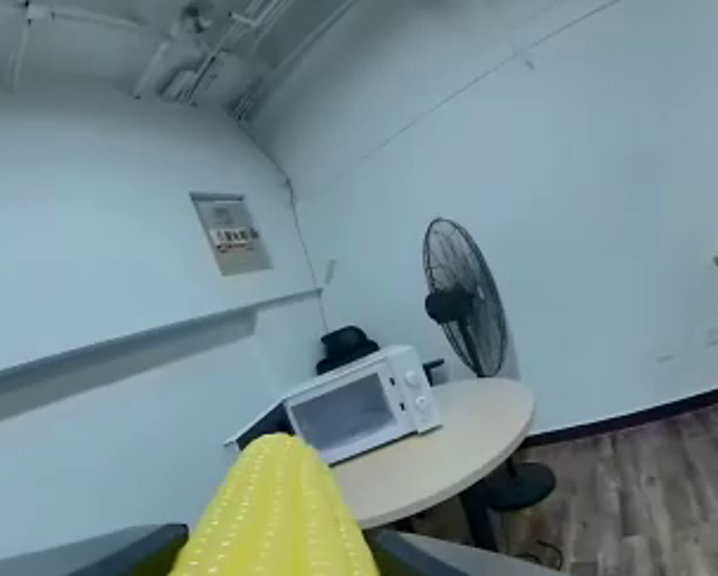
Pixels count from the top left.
I need to know which of the spot at pixel (166,275) and the spot at pixel (353,60) is farther from the camera. Reply in plain English.
Of the spot at pixel (166,275) and the spot at pixel (353,60), the one farther from the camera is the spot at pixel (353,60).
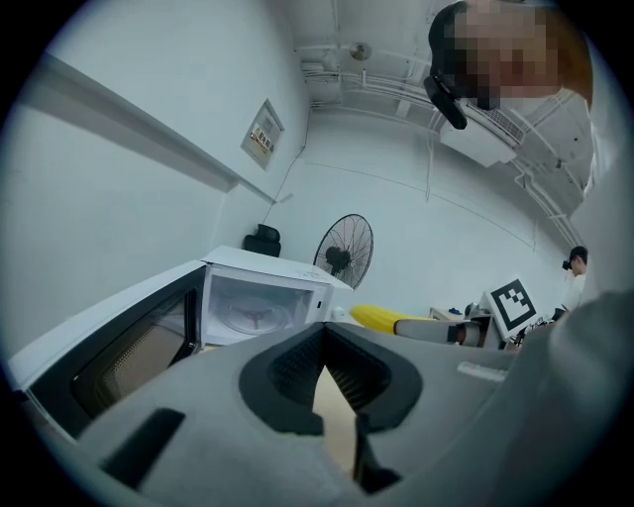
I need to know which of the spot at pixel (364,295) and the spot at pixel (243,215) is farther from the camera. Reply in plain English.
Of the spot at pixel (364,295) and the spot at pixel (243,215), the one farther from the camera is the spot at pixel (364,295).
